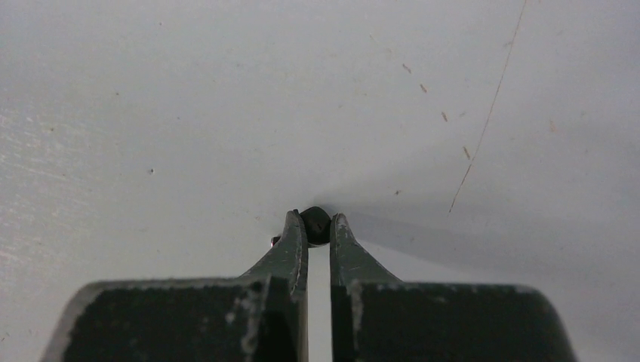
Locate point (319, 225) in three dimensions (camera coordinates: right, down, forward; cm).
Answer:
(-0.1, 1.6, 12.3)

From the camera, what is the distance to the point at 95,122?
0.146 m

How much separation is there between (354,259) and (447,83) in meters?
0.091

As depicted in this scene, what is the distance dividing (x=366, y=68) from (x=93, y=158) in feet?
0.432

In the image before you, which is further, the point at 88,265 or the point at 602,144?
the point at 88,265

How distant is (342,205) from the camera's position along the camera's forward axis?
151 millimetres

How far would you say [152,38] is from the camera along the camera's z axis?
13.7cm

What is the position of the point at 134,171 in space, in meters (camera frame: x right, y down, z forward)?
(-0.088, -0.005, 0.151)

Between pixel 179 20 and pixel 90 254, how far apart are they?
12.1cm

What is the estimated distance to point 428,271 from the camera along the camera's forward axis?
15.8 centimetres

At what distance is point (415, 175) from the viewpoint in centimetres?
14.7

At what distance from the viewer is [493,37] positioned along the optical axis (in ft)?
0.436

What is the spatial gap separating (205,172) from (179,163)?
0.042 feet

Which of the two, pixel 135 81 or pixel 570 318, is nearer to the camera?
pixel 135 81

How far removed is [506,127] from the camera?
14.1 cm

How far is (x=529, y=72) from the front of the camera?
13.6 centimetres

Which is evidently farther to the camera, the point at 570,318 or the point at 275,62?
the point at 570,318
